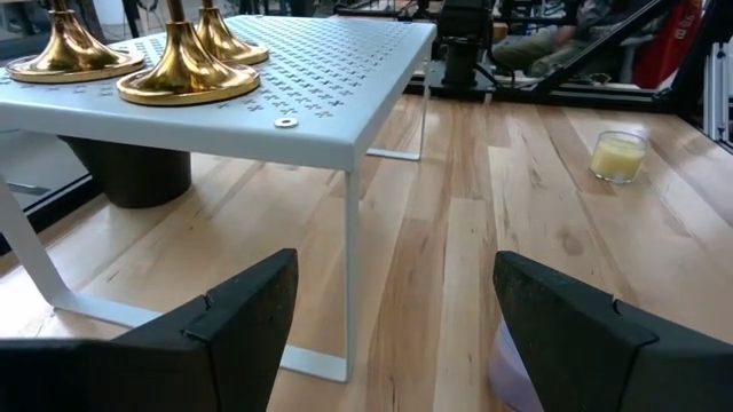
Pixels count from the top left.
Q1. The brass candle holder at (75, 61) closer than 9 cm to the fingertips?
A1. No.

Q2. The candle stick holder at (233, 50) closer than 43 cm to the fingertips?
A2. Yes.

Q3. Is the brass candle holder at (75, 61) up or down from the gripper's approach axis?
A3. Up.

